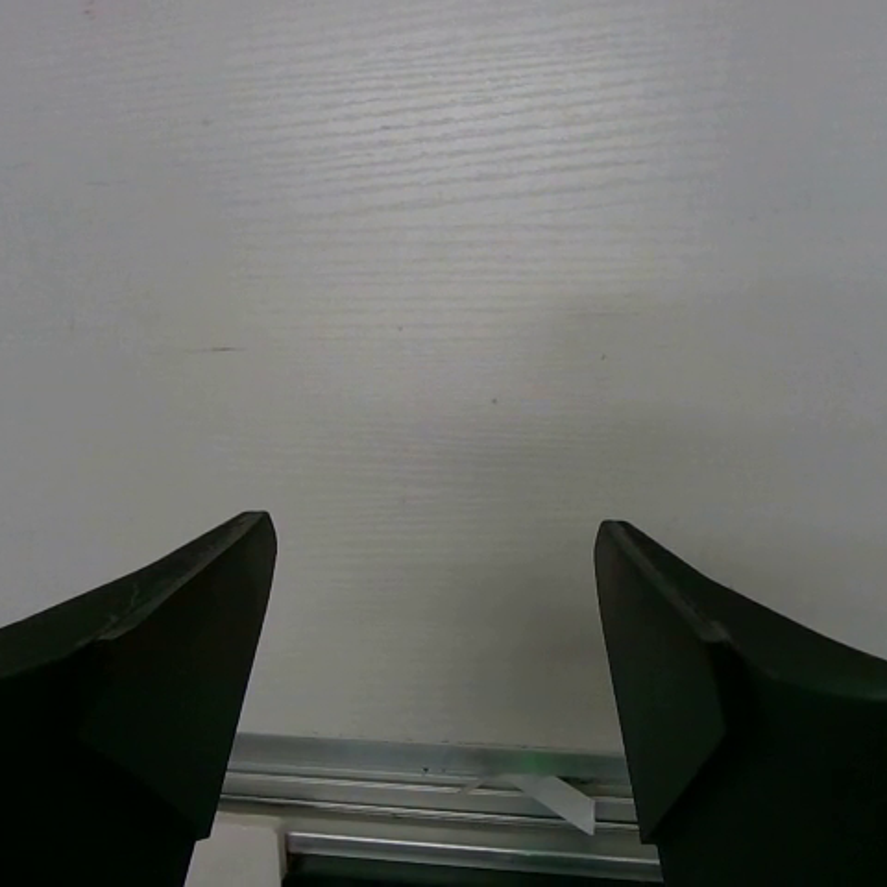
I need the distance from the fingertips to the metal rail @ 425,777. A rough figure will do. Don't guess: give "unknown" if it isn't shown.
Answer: The gap from the gripper tips to the metal rail @ 425,777 is around 20 cm.
